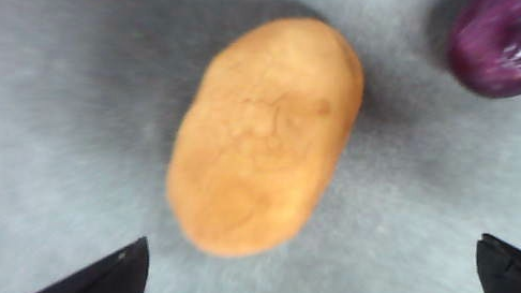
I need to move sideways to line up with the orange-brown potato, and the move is 0.6 inches left.
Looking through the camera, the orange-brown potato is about 6.1 inches away.
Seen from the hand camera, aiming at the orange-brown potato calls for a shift up.
